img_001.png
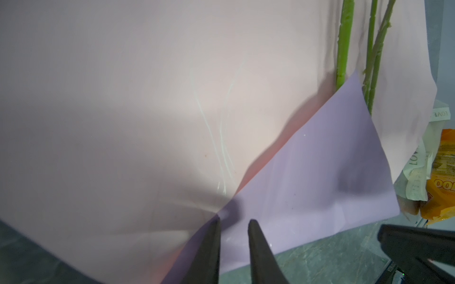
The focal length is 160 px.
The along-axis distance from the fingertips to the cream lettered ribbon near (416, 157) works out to 0.19 meters.
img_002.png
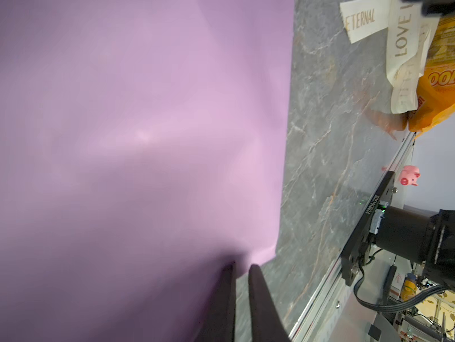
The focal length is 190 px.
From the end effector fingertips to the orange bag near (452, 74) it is 0.38 meters.
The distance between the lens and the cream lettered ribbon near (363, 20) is 0.15 meters.
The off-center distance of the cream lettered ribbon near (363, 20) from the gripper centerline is 0.10 meters right.
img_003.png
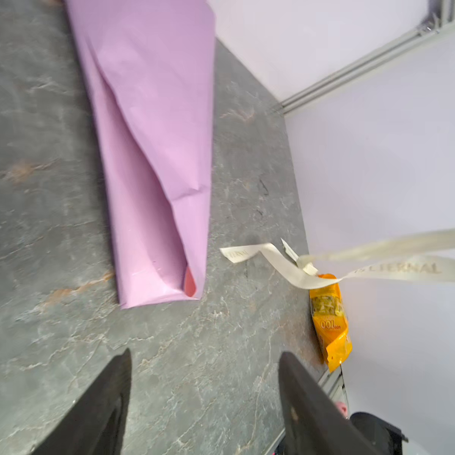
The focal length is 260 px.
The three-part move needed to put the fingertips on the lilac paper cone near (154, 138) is 0.04 meters left, 0.04 meters up and 0.22 meters forward.
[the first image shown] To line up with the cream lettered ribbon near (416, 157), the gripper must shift right.
